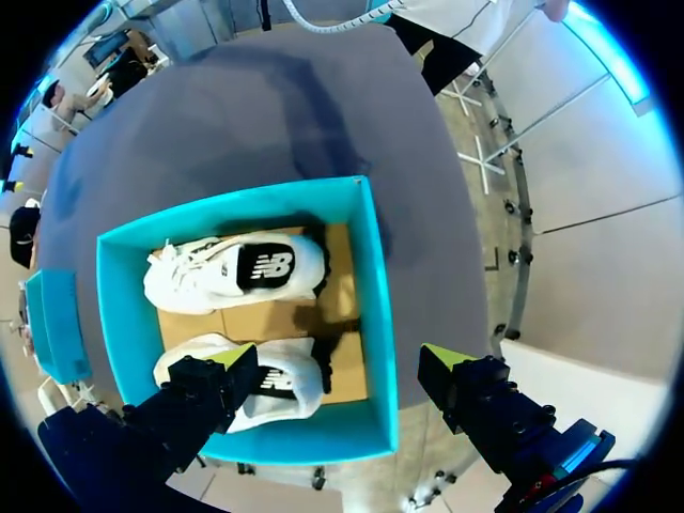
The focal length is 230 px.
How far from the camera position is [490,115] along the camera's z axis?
1272 mm

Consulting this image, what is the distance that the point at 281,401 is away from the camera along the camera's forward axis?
25.1 cm

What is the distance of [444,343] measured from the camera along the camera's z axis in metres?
0.338

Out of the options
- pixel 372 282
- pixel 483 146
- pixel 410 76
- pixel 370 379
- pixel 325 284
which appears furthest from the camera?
pixel 483 146

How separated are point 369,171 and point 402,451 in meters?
1.583

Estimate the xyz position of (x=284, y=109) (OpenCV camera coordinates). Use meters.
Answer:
(-0.105, -0.291, 0.352)

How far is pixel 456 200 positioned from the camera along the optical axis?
35.8 cm

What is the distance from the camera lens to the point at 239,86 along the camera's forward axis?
352 mm

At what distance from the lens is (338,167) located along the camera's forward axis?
34.8cm

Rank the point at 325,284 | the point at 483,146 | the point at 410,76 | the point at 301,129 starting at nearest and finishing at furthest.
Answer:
the point at 325,284, the point at 301,129, the point at 410,76, the point at 483,146

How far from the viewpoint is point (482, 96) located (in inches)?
50.83

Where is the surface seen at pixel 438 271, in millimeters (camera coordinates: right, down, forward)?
(162, 16, 346)

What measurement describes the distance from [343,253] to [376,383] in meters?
0.185

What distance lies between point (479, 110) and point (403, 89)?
1.587 meters

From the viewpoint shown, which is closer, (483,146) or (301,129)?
(301,129)

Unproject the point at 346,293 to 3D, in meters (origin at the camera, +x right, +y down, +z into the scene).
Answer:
(0.010, 0.045, 0.328)

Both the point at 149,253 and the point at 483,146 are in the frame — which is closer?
the point at 149,253

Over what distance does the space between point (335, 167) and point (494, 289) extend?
1.292 meters

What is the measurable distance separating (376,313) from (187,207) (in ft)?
0.720

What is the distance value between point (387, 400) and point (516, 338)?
1444mm

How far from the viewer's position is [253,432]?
22.5 cm

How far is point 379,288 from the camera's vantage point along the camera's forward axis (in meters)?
0.194

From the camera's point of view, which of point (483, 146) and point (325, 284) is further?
point (483, 146)
